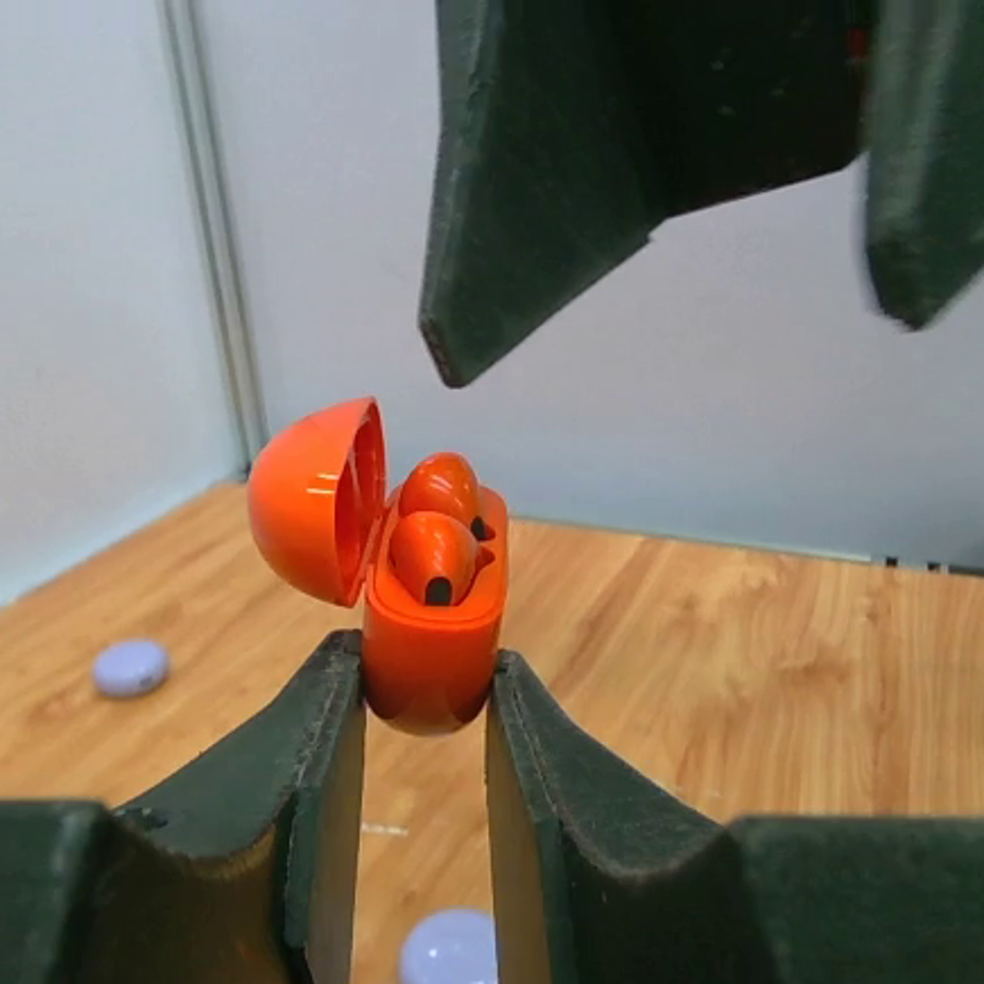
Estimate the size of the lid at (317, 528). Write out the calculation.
Real size ~ 2.9 cm
Edges: (317, 412), (317, 598)
Apparent size = 598 - 412 = 186 px
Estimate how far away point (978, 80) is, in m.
0.085
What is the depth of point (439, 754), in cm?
50.0
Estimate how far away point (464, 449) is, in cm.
89.0
